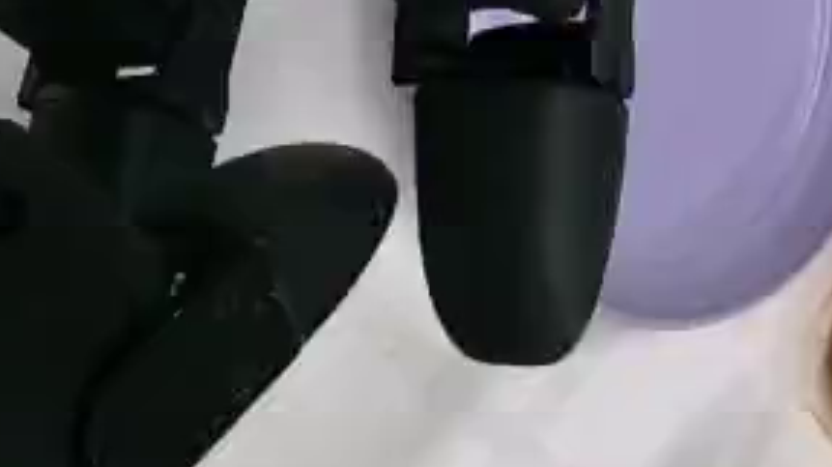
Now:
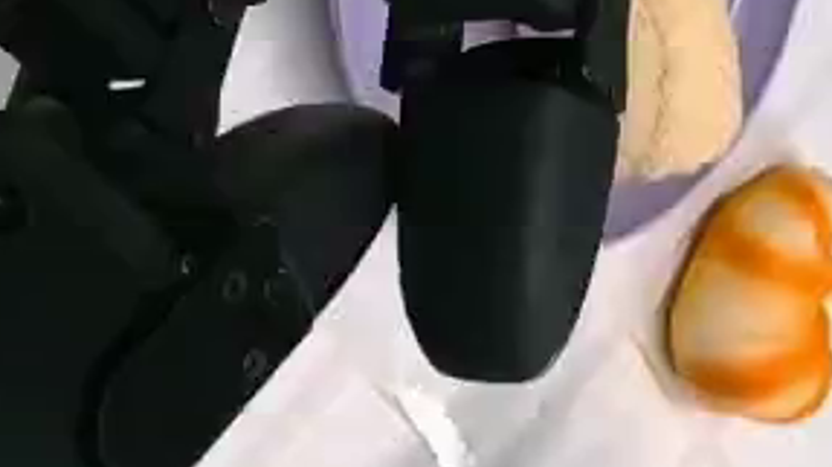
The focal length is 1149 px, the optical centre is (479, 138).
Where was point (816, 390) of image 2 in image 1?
out of view
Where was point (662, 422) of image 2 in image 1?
out of view
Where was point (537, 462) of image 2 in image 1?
out of view
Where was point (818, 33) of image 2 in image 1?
out of view
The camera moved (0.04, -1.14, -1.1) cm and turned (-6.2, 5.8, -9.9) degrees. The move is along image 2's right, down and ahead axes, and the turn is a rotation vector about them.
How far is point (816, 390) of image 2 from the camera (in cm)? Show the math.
In image 1: out of view, so can't triangulate
Estimated depth ~ 43.7 cm
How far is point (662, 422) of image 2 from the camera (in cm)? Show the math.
In image 1: out of view, so can't triangulate
Estimated depth ~ 46.0 cm
